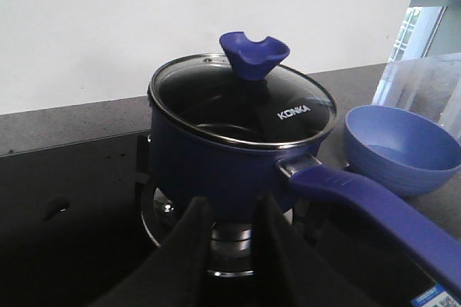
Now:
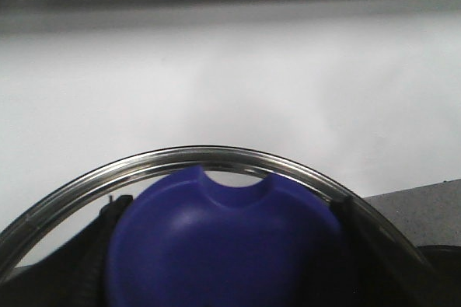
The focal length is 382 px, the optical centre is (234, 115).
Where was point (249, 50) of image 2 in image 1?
out of view
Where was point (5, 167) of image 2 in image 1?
out of view
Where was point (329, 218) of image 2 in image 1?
on the gripper
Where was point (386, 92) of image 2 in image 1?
out of view
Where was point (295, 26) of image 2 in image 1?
out of view
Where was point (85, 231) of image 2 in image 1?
on the gripper
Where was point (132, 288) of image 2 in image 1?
on the gripper
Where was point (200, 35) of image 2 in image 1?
out of view
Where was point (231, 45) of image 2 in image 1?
out of view
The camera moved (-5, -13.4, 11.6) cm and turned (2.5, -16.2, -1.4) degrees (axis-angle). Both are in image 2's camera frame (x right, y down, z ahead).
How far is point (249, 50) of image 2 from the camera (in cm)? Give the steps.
In image 1: out of view, so can't triangulate
Depth ≈ 37.1 cm
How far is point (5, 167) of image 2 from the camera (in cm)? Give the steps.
In image 1: out of view, so can't triangulate
Depth ≈ 35.6 cm
